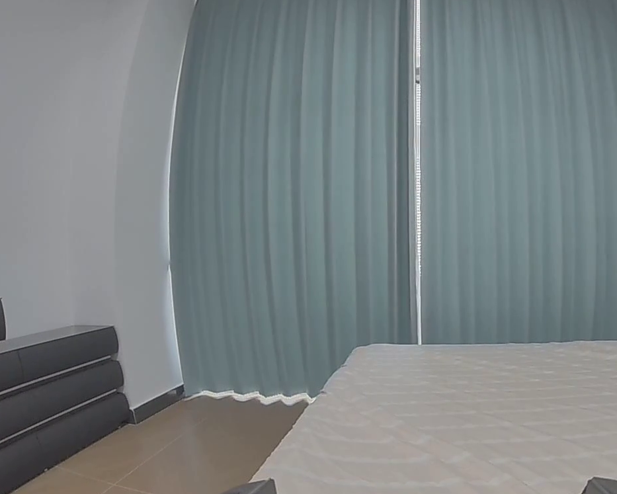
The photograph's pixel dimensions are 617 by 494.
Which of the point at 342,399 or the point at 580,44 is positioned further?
the point at 580,44

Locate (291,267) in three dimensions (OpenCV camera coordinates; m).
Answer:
(-0.103, 0.117, 2.073)

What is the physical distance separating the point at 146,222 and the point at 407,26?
1.943m

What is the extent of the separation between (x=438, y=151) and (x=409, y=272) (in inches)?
27.76

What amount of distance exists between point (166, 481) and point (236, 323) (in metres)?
1.083

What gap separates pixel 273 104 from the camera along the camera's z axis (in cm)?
218.1

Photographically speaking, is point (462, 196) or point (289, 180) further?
point (289, 180)

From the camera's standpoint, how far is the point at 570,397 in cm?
65.5

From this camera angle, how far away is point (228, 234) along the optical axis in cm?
220.1

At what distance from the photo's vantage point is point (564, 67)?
1.642 metres

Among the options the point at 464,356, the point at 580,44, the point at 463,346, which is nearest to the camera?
the point at 464,356

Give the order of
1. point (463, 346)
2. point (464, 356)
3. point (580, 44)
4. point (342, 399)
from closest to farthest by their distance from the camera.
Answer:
point (342, 399)
point (464, 356)
point (463, 346)
point (580, 44)

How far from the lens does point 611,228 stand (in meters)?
1.489

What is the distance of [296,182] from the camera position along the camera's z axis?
2093mm

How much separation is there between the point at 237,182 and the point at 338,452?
1.866m

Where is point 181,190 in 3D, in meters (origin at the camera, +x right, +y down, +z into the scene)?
(-0.829, -0.372, 2.323)

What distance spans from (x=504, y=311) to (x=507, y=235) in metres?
0.434

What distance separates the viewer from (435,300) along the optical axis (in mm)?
1799

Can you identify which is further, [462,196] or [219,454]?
[462,196]

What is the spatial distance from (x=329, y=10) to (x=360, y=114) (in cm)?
80.3

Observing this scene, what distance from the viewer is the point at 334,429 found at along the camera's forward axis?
0.677 m

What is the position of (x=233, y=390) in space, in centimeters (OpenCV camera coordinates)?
(-52.9, 89.8, 217.5)

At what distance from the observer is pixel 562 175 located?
160.7cm
